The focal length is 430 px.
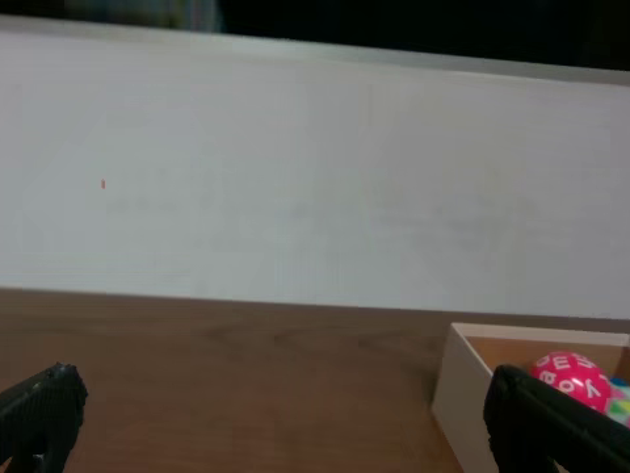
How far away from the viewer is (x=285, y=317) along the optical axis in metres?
0.61

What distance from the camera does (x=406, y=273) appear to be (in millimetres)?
667

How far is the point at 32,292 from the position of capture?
587 millimetres

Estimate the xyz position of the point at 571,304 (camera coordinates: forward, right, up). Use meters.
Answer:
(0.721, 0.412, -0.109)

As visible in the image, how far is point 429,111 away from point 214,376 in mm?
442

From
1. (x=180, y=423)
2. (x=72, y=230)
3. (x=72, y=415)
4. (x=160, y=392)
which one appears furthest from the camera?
(x=72, y=230)

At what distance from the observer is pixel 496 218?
657mm

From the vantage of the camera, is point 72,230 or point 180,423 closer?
point 180,423

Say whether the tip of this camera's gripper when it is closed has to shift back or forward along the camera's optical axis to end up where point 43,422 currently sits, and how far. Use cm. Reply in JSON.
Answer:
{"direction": "back", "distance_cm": 1.8}

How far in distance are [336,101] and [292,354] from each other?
33.4 centimetres

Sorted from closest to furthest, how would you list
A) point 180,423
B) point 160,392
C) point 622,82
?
point 180,423 < point 160,392 < point 622,82

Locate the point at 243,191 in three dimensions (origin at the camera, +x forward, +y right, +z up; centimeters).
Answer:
(59.7, -10.2, 6.4)

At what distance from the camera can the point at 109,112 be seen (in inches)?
21.46

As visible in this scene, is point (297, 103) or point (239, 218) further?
point (239, 218)

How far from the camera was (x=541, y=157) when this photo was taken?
2.089ft

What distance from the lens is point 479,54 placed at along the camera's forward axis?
646 millimetres

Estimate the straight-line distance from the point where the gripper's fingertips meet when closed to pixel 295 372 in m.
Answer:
0.41

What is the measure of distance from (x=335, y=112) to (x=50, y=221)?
0.43 m

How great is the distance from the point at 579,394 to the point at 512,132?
37.8 centimetres

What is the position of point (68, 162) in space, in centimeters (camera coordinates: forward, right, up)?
(55.7, -33.9, 10.2)

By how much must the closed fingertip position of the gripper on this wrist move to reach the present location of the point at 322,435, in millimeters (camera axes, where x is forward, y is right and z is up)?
(306, 15, -153)

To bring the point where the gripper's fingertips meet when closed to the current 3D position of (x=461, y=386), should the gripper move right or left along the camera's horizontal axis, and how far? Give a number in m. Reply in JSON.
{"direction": "right", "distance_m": 0.139}

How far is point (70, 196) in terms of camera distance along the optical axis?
570mm

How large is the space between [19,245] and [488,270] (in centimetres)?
70.5

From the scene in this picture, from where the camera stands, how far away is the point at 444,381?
430 mm

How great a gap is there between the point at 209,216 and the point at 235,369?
227 millimetres

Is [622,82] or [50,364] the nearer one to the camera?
[50,364]
